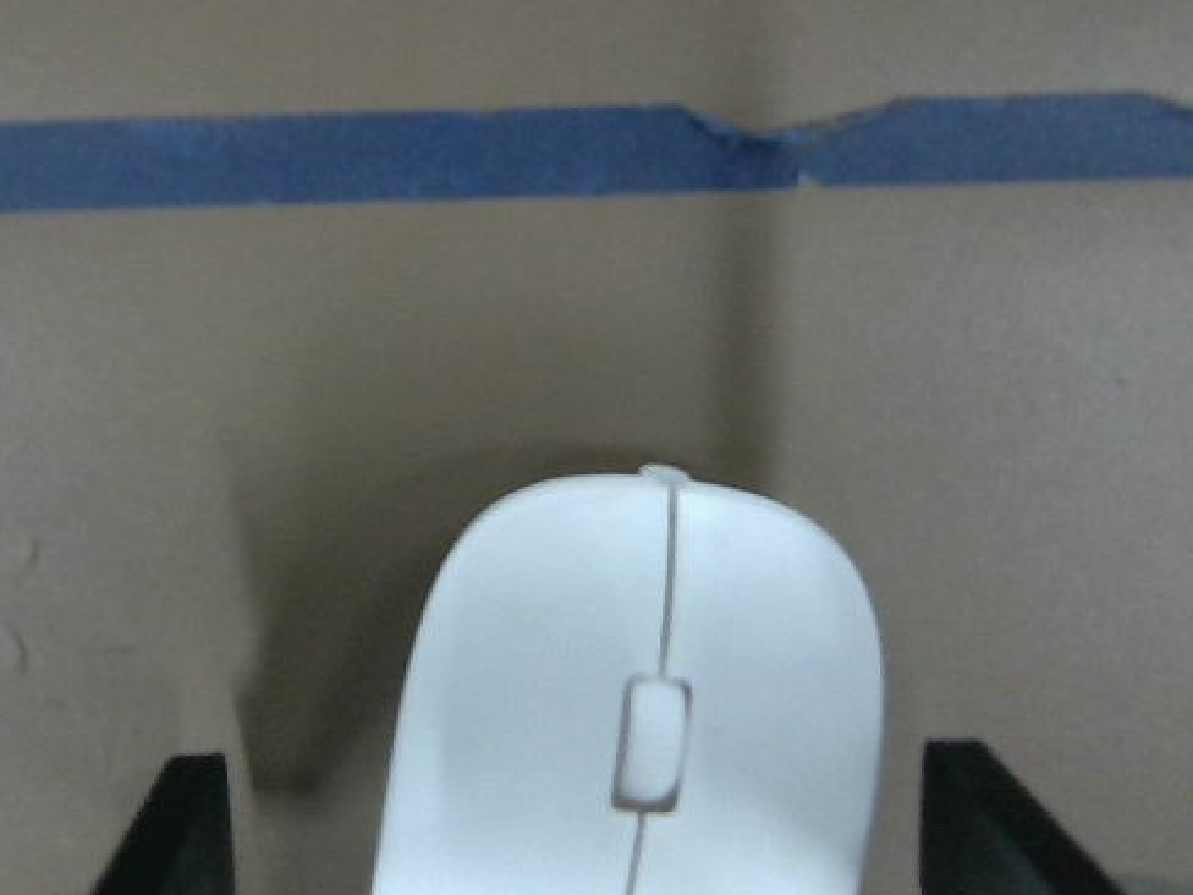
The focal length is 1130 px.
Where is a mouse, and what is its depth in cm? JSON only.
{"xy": [639, 739], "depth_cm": 12.5}
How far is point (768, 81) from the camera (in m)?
0.126
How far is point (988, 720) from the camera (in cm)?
15.1
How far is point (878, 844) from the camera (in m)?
0.157
